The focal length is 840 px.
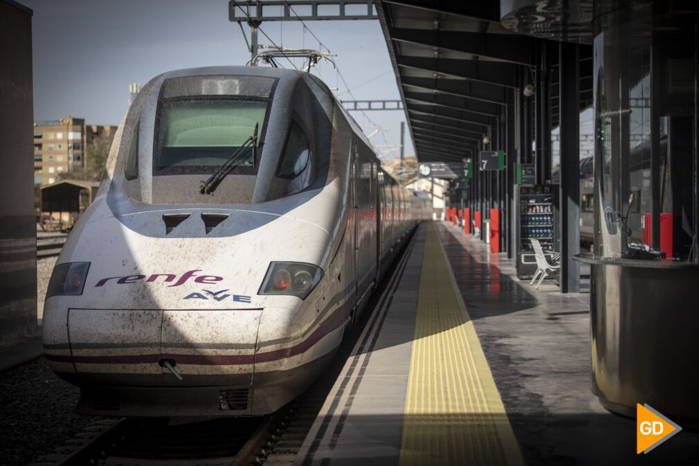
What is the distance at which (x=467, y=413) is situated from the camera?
6.29 meters

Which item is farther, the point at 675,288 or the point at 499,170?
the point at 499,170

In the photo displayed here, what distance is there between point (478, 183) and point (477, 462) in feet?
136

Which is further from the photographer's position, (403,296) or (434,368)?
(403,296)

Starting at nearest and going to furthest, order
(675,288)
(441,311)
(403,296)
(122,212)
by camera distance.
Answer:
(675,288) < (122,212) < (441,311) < (403,296)

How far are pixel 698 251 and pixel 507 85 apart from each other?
18.1m

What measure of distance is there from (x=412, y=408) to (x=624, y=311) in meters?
1.74

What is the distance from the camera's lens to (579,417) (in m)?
6.20

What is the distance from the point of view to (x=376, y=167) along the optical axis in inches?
552

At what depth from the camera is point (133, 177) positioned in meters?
7.73

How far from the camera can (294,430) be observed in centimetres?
705

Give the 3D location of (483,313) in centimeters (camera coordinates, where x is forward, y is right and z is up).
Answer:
(1256, 201, -120)

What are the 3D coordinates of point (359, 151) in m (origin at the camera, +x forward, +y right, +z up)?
(10.38, 0.12, 1.00)

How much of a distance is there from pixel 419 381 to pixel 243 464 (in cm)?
219

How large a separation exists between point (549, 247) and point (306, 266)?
13652 mm

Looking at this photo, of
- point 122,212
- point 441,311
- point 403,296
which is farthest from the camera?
point 403,296

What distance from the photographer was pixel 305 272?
21.6 feet

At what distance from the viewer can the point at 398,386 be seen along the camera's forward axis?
725 cm

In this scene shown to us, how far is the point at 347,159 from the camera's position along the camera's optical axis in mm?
8508

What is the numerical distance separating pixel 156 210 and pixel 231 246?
90 cm

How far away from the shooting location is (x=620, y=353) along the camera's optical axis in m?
6.10

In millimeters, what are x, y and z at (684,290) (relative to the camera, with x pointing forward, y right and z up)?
(5746, 2296, -394)
